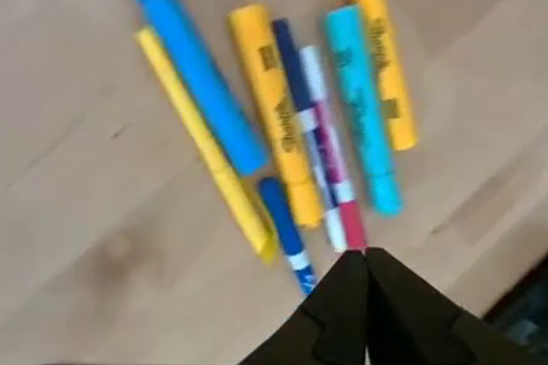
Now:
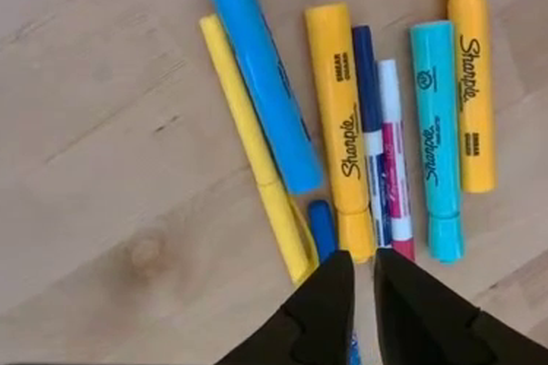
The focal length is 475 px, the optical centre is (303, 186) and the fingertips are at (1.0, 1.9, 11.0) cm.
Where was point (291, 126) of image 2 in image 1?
[232, 116]
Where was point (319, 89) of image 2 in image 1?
[251, 80]
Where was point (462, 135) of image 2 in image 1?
[383, 101]
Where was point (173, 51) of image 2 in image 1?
[115, 64]
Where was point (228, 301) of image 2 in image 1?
[202, 280]
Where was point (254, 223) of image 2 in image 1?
[213, 207]
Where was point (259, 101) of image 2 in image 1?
[200, 97]
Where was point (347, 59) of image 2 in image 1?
[271, 50]
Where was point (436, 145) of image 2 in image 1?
[362, 113]
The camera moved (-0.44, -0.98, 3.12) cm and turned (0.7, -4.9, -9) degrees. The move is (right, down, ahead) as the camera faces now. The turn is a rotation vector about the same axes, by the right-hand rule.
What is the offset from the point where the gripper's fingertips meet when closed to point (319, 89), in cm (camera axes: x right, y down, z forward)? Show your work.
In image 1: (251, 80)
Lens distortion: small
Without the rotation = (251, 80) rotated by (-0.7, 4.9, 9) degrees = (308, 83)
Disparity in x = 308 - 319 = -11 px
Pixels from centre = 308 - 303 = 5 px
Depth = (focal length * move right - pixels from centre * move ahead) / disparity = (475 * (-0.44) - 5 * 3.12) / (-11) = (-209 - 15.6) / (-11) = -224.6 / (-11) = 20.4 cm
Right of the camera = (x - centre x) * depth / focal length = (319 - 303) * 20.4 / 475 = 0.7 cm
Down from the camera = (y - centre y) * depth / focal length = (89 - 186) * 20.4 / 475 = -4.2 cm
Offset = (right, down, depth) - fingertips = (0.7, -4.2, 20.4) - (1.0, 1.9, 11.0) = (-0.3, -6.1, 9.4) cm
Between the fingers? no
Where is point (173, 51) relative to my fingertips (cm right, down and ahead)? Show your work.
In image 1: (115, 64)
Lens distortion: small
Without the rotation = (115, 64) rotated by (-0.7, 4.9, 9) degrees = (181, 50)
Disparity in x = 181 - 173 = 8 px, too small to triangulate
Depth by eye ≈ 19.7 cm
Right of the camera = (x - centre x) * depth / focal length = (173 - 303) * 19.7 / 475 = -5.4 cm
Down from the camera = (y - centre y) * depth / focal length = (51 - 186) * 19.7 / 475 = -5.6 cm
Offset = (right, down, depth) - fingertips = (-5.4, -5.6, 19.7) - (1.0, 1.9, 11.0) = (-6.4, -7.5, 8.7) cm
Between the fingers? no
